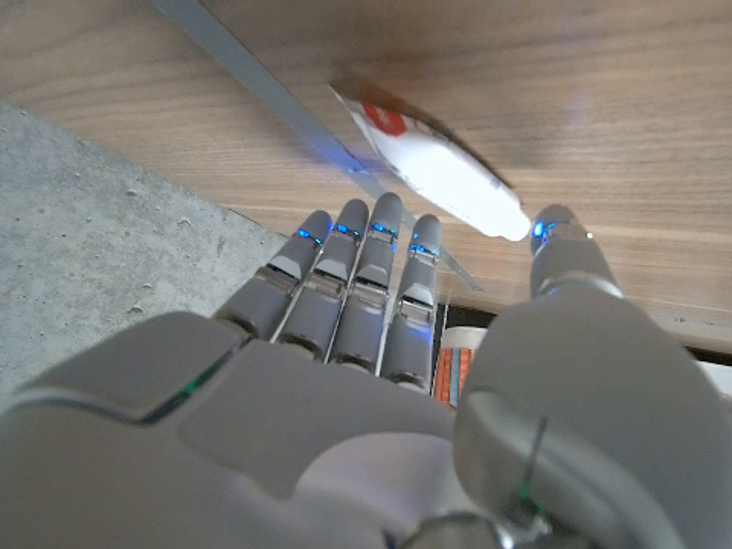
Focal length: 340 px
How far does the camera sit from the toothpaste tube near (430, 162)? No need to be exact. Reply in plain English.
135mm from the camera.
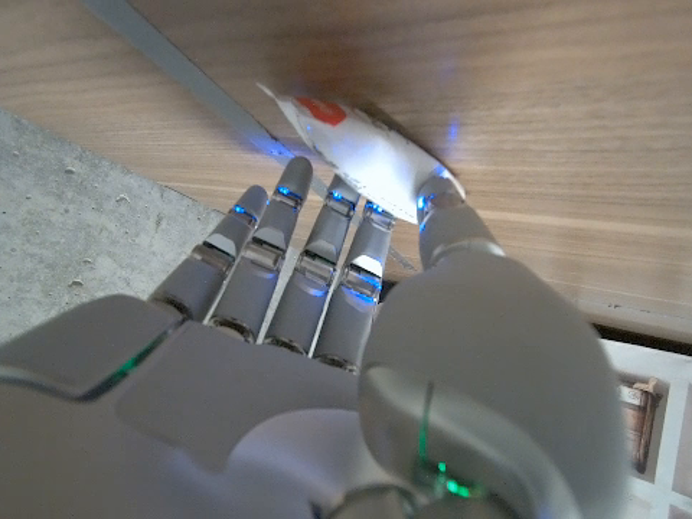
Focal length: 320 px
How far does the camera sit from the spot at (192, 154)? No need to be exact. Reply in plain English.
224mm from the camera.
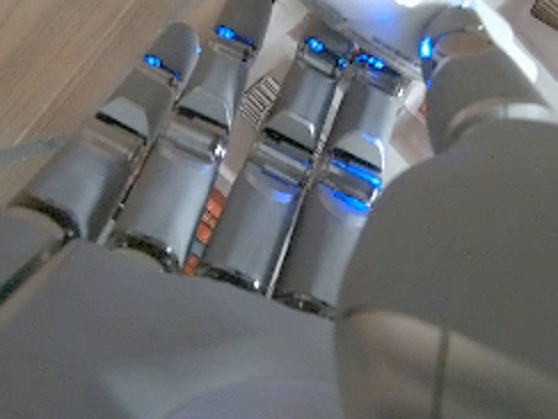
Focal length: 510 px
How far does the camera sit from the spot at (12, 60)? No need to be exact. Reply in plain English.
253mm from the camera.
